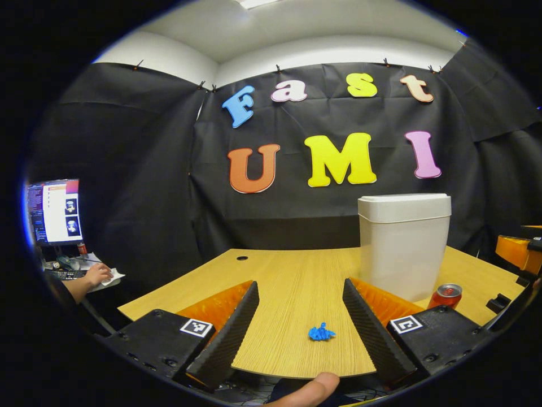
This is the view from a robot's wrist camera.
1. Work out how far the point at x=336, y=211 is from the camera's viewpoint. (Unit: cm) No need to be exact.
77 centimetres
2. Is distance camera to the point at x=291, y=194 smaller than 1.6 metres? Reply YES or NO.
YES
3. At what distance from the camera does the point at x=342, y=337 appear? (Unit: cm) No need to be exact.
23 centimetres
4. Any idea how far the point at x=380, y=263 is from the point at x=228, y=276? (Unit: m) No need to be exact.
0.48 metres
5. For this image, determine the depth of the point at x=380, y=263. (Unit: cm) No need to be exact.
29 centimetres
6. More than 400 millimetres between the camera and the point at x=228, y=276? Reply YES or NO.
YES
